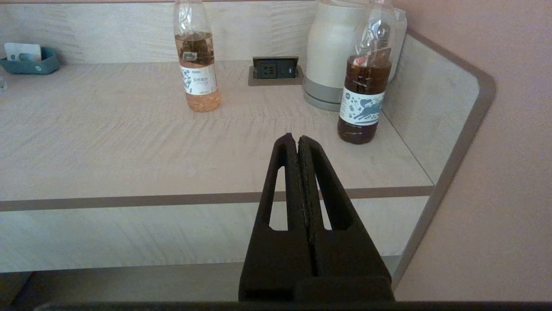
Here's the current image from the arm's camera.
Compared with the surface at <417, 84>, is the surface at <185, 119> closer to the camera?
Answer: No.
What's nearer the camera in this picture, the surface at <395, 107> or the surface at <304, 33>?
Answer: surface at <395, 107>
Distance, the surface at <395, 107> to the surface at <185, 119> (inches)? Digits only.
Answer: 15.1
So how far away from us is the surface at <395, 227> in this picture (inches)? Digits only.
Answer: 17.1
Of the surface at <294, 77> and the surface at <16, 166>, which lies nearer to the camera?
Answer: surface at <16, 166>
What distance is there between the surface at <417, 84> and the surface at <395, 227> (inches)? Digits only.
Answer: 8.7
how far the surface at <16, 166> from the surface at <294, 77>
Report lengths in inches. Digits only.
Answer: 21.7
